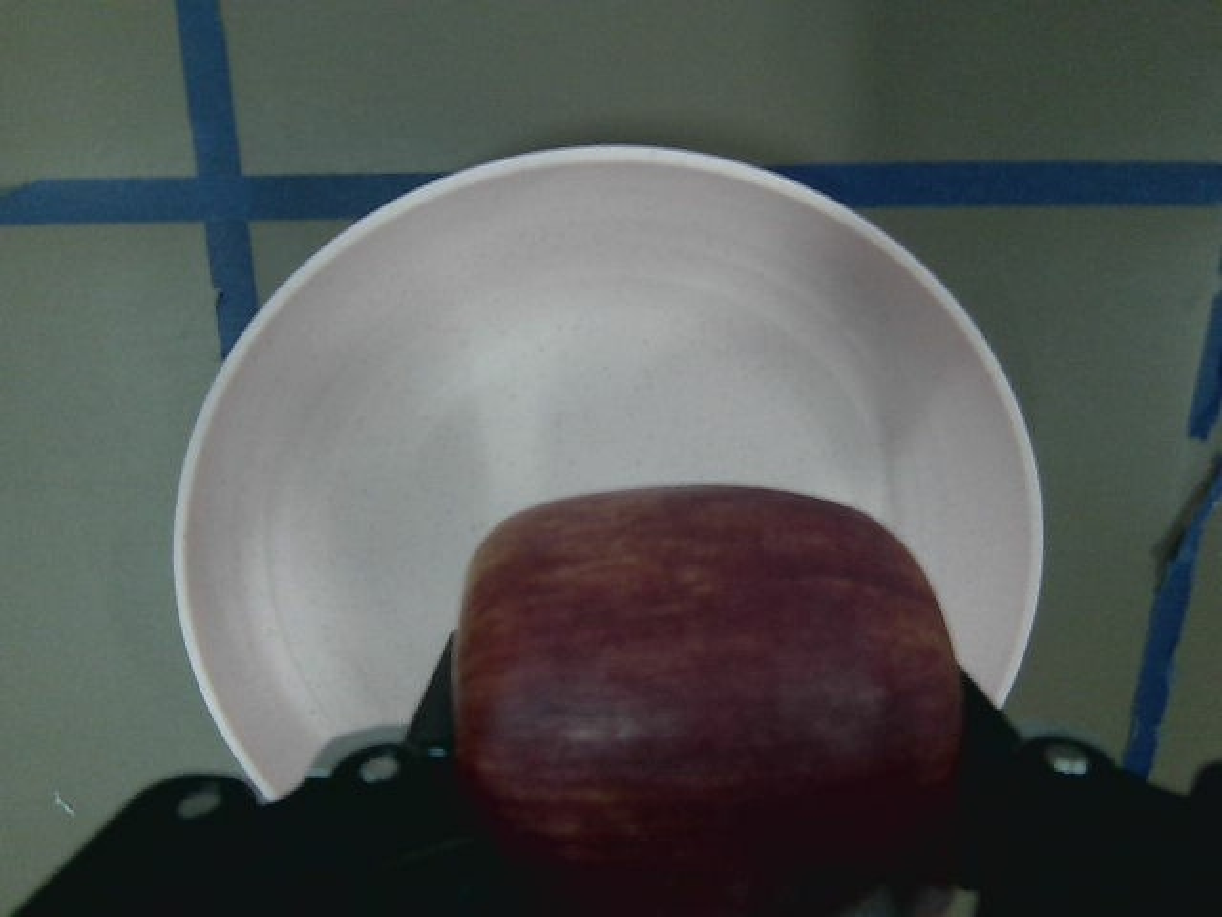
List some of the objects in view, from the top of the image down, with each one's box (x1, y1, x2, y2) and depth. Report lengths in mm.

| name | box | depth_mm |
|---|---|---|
| blue tape | [176, 0, 258, 355] | 202 |
| white plate | [176, 147, 1043, 797] | 210 |
| blue tape | [0, 162, 1222, 225] | 207 |
| blue tape | [1123, 464, 1222, 778] | 242 |

